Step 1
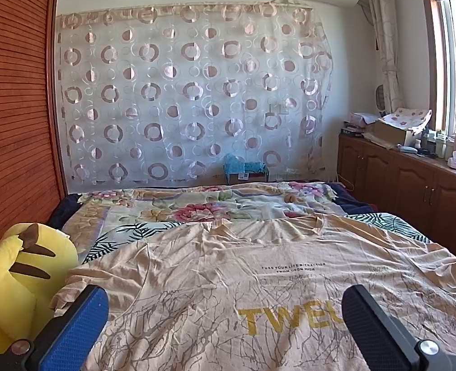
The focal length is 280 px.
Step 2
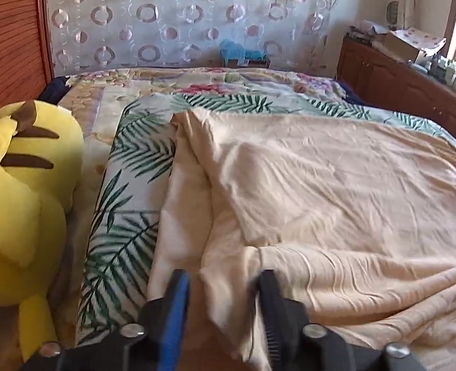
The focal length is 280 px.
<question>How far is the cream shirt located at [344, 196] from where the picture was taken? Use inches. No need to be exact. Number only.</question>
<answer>10</answer>
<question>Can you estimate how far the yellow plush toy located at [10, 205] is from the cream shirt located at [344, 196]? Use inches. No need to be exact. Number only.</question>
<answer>15</answer>
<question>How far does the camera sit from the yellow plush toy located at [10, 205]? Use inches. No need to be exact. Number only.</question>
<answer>11</answer>
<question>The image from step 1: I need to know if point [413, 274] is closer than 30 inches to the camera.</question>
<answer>yes</answer>
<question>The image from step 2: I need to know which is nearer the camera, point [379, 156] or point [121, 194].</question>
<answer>point [121, 194]</answer>
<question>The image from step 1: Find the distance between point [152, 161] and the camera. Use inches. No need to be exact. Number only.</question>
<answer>86</answer>
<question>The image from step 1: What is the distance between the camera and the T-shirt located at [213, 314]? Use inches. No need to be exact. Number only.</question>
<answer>13</answer>
